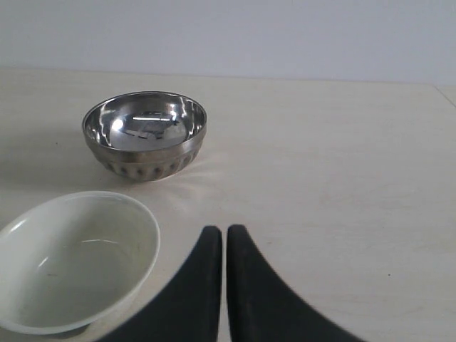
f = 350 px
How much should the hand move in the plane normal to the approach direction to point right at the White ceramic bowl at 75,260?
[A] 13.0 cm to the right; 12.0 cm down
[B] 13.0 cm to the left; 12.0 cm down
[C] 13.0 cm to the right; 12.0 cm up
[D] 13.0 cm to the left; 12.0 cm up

B

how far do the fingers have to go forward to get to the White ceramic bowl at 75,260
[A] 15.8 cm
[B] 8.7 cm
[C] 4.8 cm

A

